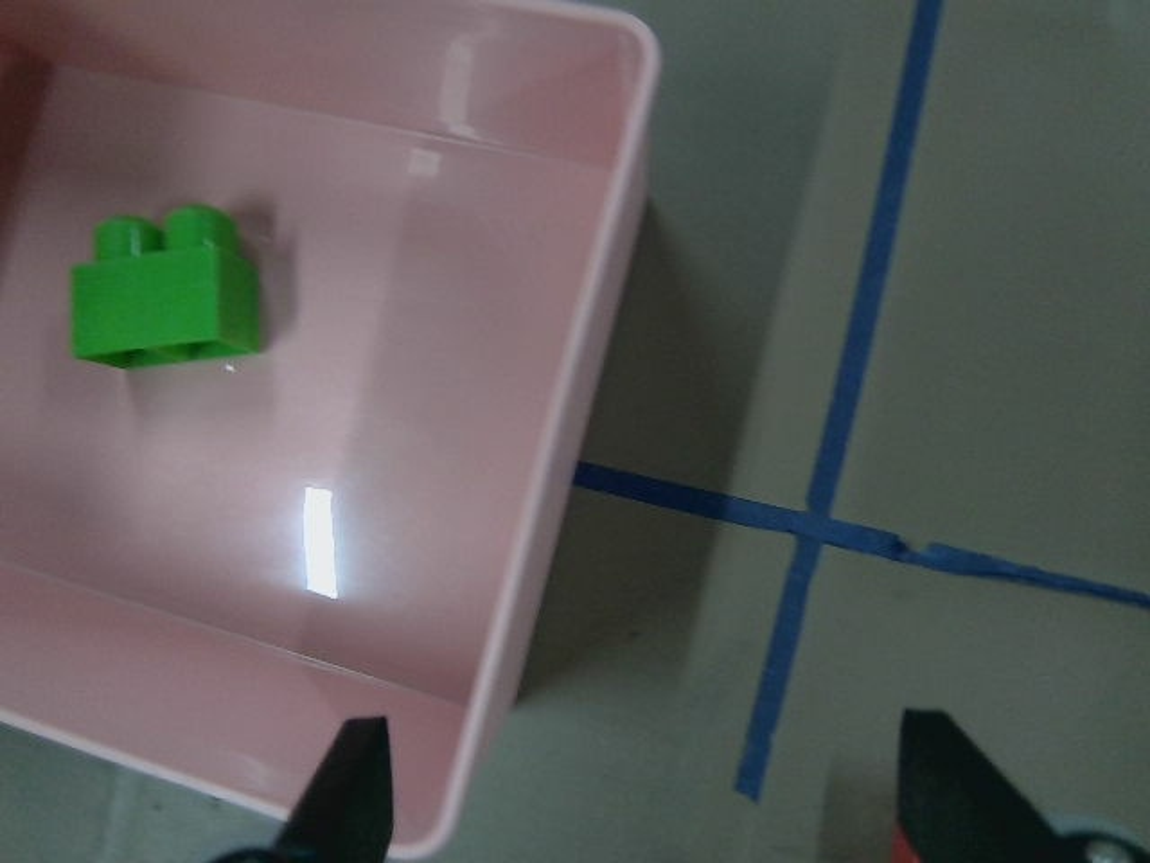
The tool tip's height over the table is 16 centimeters.
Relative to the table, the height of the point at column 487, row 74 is 6 centimeters.
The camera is 33 centimeters above the table.
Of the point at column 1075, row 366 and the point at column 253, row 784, the point at column 253, row 784 is higher.
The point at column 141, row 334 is 4 centimeters above the table.
